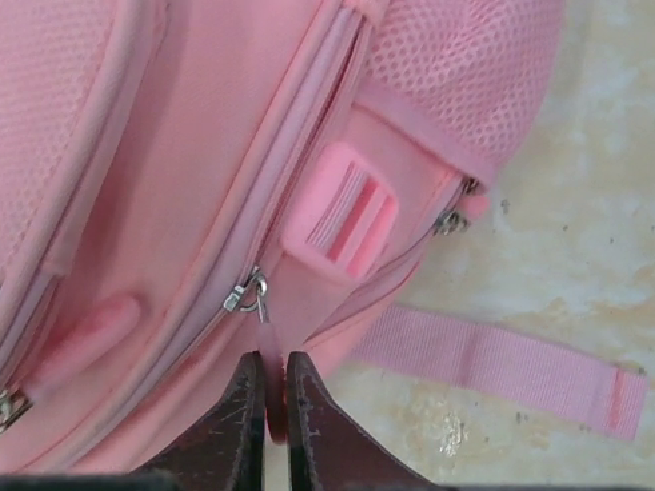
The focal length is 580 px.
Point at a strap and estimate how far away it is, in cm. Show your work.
Pixel: (479, 356)
Edges: (493, 394), (512, 331)
Size in the image = √((512 - 493)² + (394 - 331)²) = 66 px
Actual size ≈ 2.5 cm
Distance = focal length × actual size / size in the image = 580 × 2.5 / 66 = 22.0 cm
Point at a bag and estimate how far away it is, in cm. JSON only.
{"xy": [91, 166], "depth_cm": 11.2}
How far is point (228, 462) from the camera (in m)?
0.082
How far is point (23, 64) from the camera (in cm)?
10.7
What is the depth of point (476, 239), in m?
0.229
